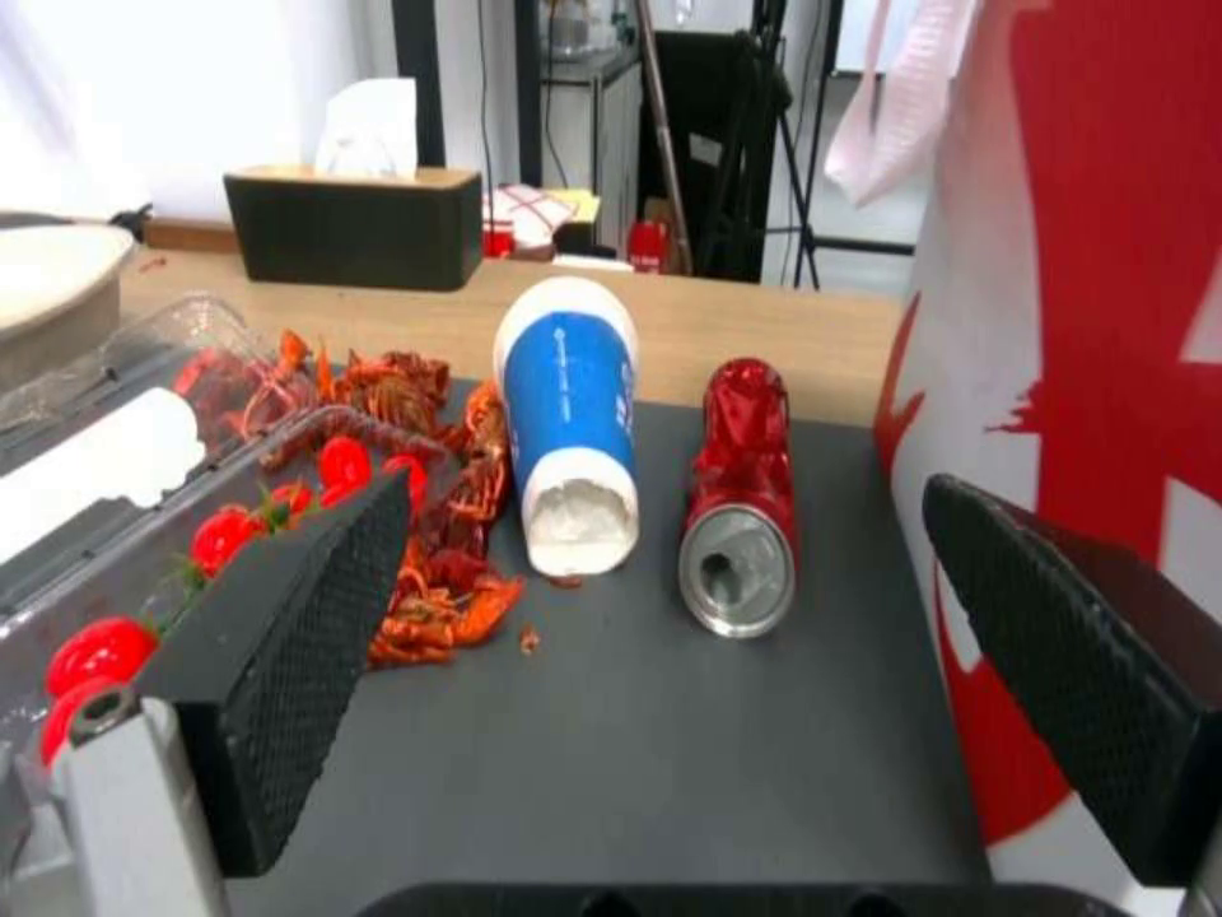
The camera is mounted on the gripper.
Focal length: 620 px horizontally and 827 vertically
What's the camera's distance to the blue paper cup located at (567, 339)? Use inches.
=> approximately 13.5 inches
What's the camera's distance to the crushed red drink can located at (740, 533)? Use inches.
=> approximately 11.2 inches
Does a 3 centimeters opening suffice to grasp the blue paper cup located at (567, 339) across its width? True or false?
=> false
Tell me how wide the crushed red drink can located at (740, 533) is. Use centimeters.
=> approximately 5.2 centimeters
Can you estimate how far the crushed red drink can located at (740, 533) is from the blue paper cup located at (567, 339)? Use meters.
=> approximately 0.127 meters
